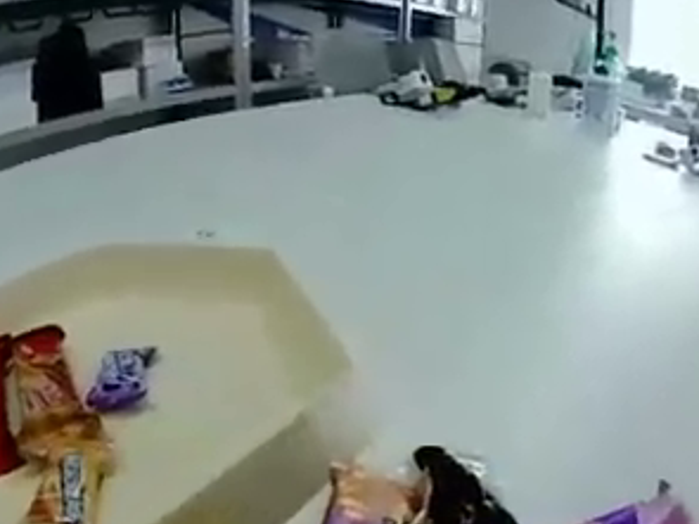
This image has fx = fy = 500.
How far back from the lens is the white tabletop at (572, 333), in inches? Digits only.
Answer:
9.9
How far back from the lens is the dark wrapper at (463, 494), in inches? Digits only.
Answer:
5.6
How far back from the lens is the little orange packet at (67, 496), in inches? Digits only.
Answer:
5.0
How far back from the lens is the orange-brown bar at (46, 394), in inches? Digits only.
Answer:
6.5
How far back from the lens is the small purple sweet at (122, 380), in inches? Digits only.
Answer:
7.2
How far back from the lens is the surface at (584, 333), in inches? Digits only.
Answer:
9.9
